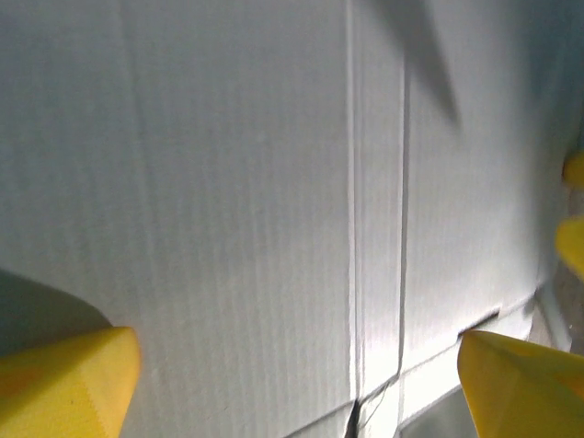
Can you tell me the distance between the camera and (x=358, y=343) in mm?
149

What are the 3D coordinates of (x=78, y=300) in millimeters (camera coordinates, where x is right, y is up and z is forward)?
(-54, -20, 89)

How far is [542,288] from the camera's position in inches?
9.49

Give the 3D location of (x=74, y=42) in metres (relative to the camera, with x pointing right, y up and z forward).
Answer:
(-0.049, 0.039, 0.079)

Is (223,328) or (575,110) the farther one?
(575,110)

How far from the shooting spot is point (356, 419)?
158 mm

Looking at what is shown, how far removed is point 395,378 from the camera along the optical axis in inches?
6.64

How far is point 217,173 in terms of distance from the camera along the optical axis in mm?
103

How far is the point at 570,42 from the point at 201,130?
22.2 cm

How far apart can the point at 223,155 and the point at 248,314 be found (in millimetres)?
52

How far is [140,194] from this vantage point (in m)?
0.093

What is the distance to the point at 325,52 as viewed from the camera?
115 millimetres

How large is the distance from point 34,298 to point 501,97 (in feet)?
0.664

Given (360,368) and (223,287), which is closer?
(223,287)

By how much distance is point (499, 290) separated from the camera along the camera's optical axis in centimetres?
20.9
